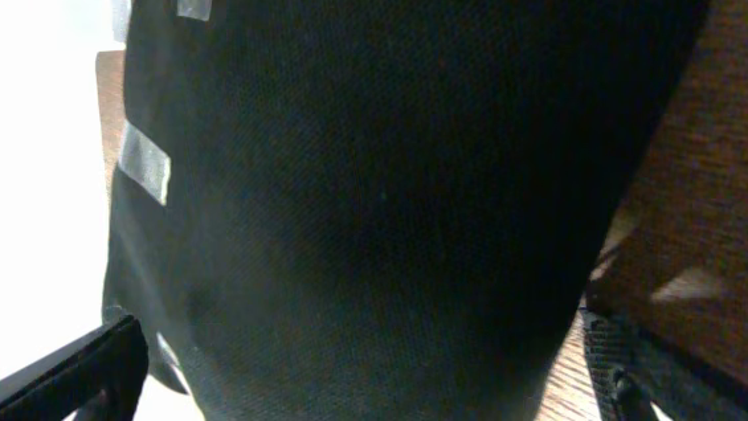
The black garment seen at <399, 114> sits 5.3 centimeters from the gripper's fingertips.
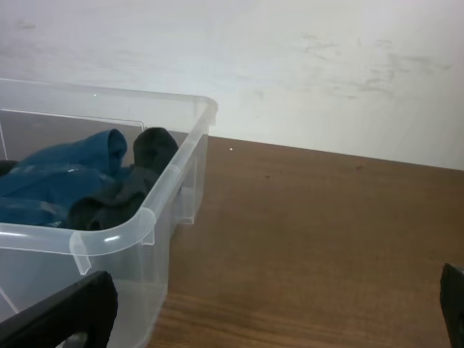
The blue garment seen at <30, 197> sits 30.7 centimeters from the gripper's fingertips.
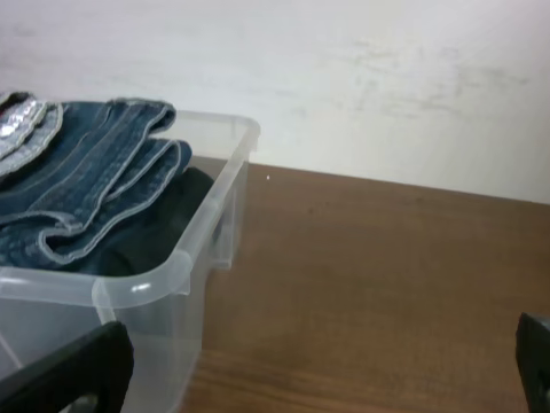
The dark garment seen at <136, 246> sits 19.5 centimeters from the gripper's fingertips.
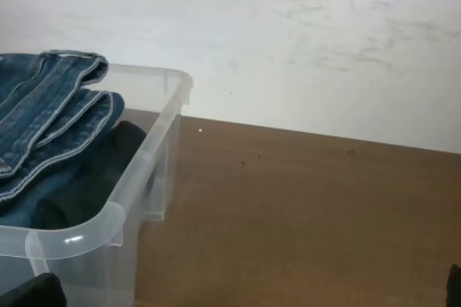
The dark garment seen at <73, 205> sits 19.2 centimeters from the gripper's fingertips.
